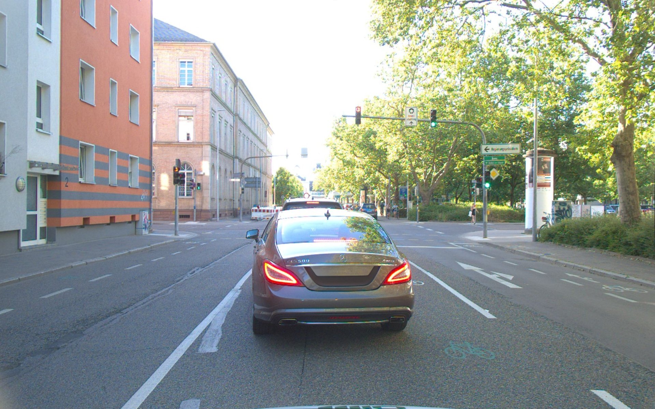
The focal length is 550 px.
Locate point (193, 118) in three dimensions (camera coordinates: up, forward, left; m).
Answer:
(6.32, 44.26, 11.16)

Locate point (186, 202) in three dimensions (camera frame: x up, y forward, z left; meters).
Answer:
(-0.11, 44.10, 11.71)

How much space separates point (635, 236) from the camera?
51.4 feet

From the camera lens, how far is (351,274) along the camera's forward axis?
18.8ft

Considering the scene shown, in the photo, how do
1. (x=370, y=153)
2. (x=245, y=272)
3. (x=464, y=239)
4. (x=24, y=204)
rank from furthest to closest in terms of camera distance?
1. (x=370, y=153)
2. (x=464, y=239)
3. (x=24, y=204)
4. (x=245, y=272)

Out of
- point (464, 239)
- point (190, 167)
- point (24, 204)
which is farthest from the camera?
point (190, 167)

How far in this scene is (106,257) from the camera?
15.7 meters

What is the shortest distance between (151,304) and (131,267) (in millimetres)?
5377

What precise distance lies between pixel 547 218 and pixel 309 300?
20.4 meters

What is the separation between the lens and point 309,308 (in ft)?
18.1

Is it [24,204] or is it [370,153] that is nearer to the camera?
[24,204]

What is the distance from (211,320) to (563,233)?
1650cm

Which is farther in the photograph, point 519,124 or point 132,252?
point 519,124

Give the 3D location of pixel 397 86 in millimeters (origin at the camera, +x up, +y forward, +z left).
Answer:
(9888, 49550, -5808)

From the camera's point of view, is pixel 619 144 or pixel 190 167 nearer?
pixel 619 144

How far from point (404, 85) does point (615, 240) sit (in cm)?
3490

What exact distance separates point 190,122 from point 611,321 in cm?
4065

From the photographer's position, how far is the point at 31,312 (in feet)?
26.3

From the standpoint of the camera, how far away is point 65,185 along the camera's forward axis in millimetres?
18056

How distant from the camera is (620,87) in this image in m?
15.1

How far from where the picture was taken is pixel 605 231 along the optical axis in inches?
685

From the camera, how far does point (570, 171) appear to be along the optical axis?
51.3 m

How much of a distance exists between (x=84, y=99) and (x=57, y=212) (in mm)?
4694
